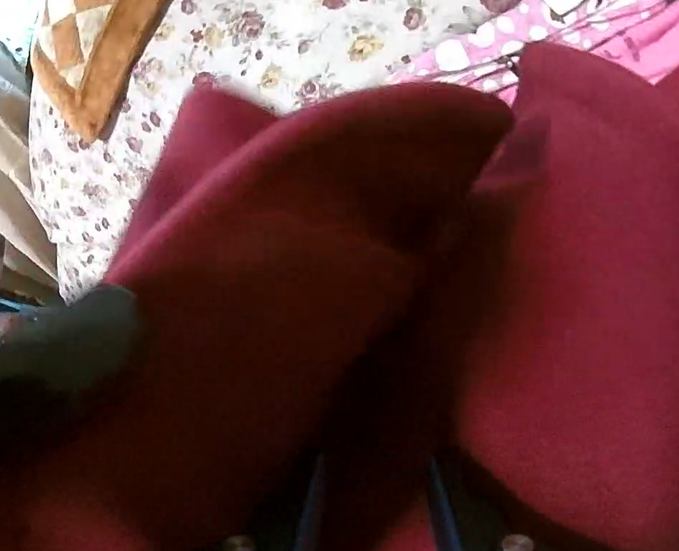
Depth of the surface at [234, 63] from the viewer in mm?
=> 366mm
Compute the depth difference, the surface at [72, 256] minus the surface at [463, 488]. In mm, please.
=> 672mm
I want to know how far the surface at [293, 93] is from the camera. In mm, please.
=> 334mm
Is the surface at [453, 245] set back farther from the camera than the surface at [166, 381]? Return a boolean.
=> true
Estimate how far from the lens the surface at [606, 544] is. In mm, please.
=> 70mm
